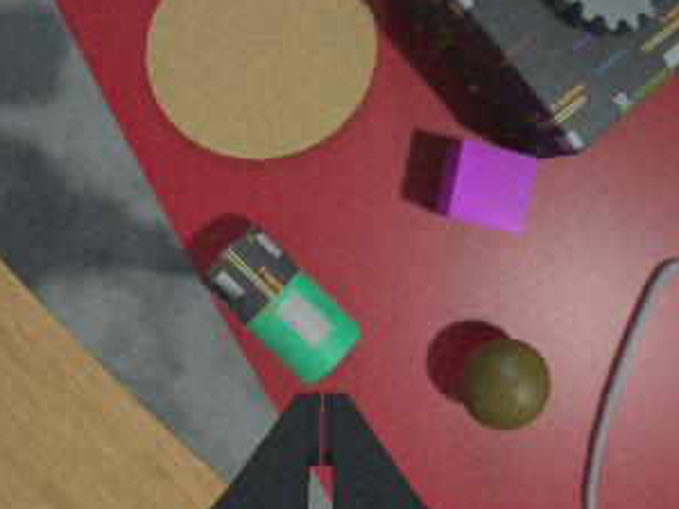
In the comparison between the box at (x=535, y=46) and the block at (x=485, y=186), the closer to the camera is the box.
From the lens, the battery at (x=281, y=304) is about 22.6 centimeters away.
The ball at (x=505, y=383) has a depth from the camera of 22.5 centimeters.
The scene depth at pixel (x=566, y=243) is 25.8 centimeters.
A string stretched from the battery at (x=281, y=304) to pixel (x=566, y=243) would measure 13.2 centimeters.
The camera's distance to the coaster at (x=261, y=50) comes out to 24.4 centimeters.
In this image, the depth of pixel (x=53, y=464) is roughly 105.8 centimeters.
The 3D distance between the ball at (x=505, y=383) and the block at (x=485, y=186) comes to 7.7 centimeters.
